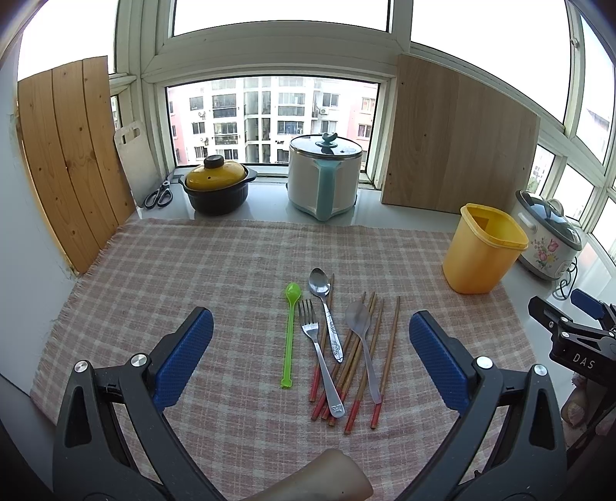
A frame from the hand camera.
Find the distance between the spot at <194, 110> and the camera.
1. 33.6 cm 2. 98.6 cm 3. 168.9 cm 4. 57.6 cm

4. 57.6 cm

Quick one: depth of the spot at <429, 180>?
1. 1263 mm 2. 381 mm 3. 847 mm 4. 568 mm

4. 568 mm

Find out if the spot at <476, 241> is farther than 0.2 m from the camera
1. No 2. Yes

2. Yes

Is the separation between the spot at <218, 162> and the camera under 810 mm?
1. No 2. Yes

2. Yes

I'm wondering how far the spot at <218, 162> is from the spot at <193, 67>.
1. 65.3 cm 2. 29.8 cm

2. 29.8 cm

